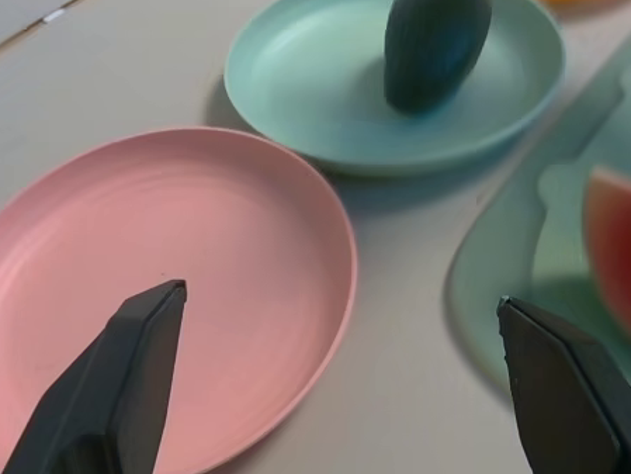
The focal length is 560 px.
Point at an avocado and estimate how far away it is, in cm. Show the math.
Pixel: (436, 40)
Endpoints: (386, 30), (480, 53)
Size in pixels = sqrt((480 - 386)^2 + (53 - 30)^2) = 97 px
True size ≈ 4.9 cm
Depth = focal length * true size / size in pixels = 560 * 4.9 / 97 = 28.3 cm
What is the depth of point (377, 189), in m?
0.274
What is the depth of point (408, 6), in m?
0.274
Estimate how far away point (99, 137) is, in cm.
33.5
